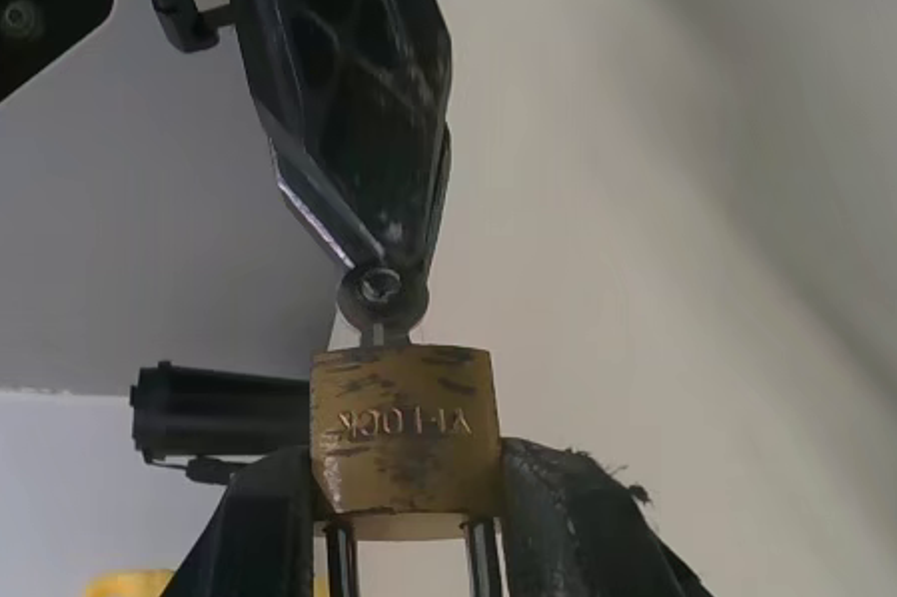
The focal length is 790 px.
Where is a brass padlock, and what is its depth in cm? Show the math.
Position in the image: (406, 434)
Edge pixels: (327, 516), (499, 514)
Size in the image = sqrt((499 - 327)^2 + (516 - 514)^2) = 172 px
Actual size: about 2.0 cm
Depth = focal length * actual size / size in the image = 790 * 2.0 / 172 = 9.2 cm
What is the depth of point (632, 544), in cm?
7.2
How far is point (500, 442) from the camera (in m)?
0.097
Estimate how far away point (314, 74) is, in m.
0.097
